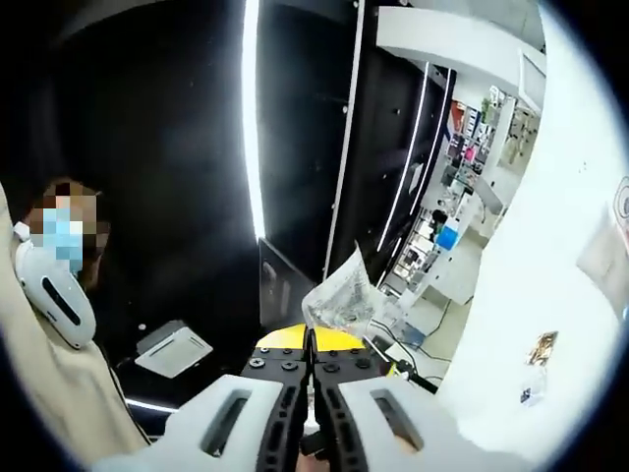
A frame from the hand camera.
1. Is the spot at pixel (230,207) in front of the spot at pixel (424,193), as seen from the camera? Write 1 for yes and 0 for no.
1
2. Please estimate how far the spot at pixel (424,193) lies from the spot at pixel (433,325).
The distance from the spot at pixel (424,193) to the spot at pixel (433,325) is 3.94 meters.
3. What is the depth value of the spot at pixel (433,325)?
The distance between the lens and the spot at pixel (433,325) is 2.90 meters.
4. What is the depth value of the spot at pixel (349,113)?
The distance between the lens and the spot at pixel (349,113) is 2.30 meters.
